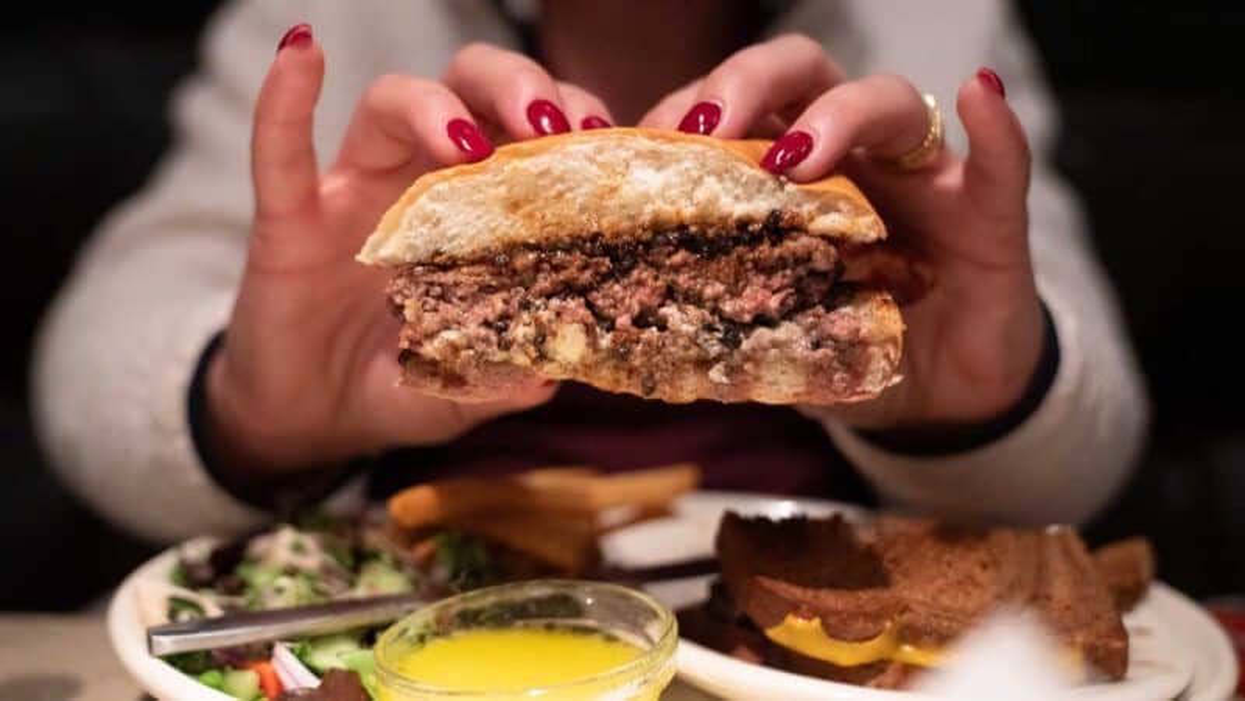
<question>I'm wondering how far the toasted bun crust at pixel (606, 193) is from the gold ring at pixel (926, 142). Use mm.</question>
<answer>95 millimetres</answer>
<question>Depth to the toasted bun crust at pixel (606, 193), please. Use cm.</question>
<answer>41.2 centimetres</answer>
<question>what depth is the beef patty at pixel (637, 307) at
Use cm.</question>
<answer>41.7 centimetres</answer>
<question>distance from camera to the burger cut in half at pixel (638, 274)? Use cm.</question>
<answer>41.8 centimetres</answer>
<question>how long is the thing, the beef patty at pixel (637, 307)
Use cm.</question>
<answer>9.6 centimetres</answer>
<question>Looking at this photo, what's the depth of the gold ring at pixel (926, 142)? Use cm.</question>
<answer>46.8 centimetres</answer>
